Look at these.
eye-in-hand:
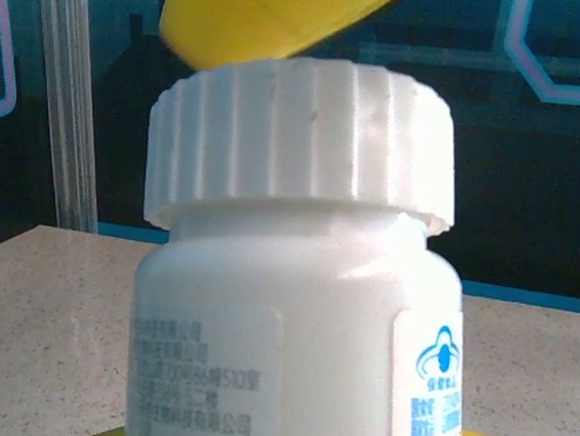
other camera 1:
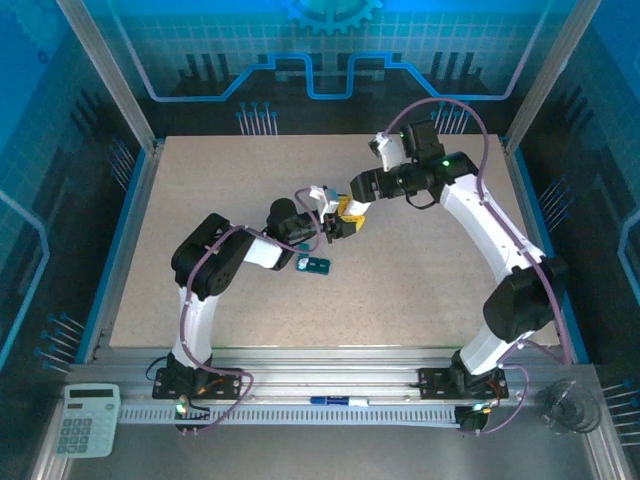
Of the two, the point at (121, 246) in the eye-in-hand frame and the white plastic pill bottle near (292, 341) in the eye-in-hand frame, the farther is the point at (121, 246) in the eye-in-hand frame.
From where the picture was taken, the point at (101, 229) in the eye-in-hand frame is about 71.8 centimeters away.
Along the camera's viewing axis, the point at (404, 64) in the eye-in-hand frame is 58.3 centimeters out.
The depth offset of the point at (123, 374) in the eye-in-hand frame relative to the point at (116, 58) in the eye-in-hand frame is -27.0 centimeters.
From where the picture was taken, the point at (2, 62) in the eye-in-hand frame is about 57.9 centimeters away.
